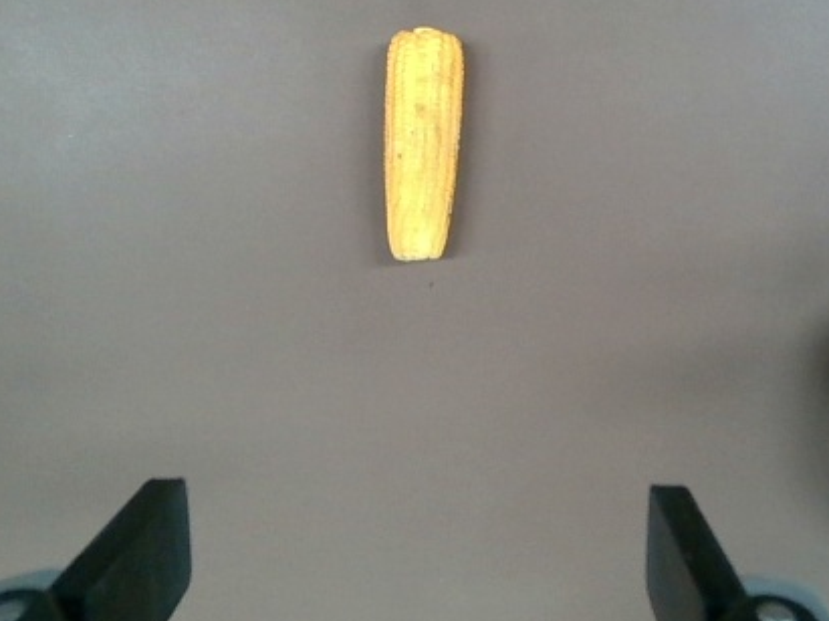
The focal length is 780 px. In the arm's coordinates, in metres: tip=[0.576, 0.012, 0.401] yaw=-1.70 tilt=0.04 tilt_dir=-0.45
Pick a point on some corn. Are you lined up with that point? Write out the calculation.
Corn: pixel (424, 55)
Where the gripper would land: (451, 255)
Gap right in the image ≈ -0.014 m
Gap up in the image ≈ 0.137 m
Image right, in the arm's axes = (cos(yaw), sin(yaw)) = (cos(-1.70), sin(-1.70)) = (-0.129, -0.992)
Image up, in the arm's axes = (-sin(yaw), cos(yaw)) = (0.992, -0.129)
Move = gap right × image right + gap up × image up = -0.014 × (-0.129, -0.992) + 0.137 × (0.992, -0.129) = (0.138, -0.004) m
New position = tip + move = (0.576, 0.012) + (0.138, -0.004) = (0.714, 0.008) m
Length of the move = √(0.138² + (-0.004)²) = 0.138 m
Lined up (within 0.02 m)? 0.138 ≥ 0.02, so no
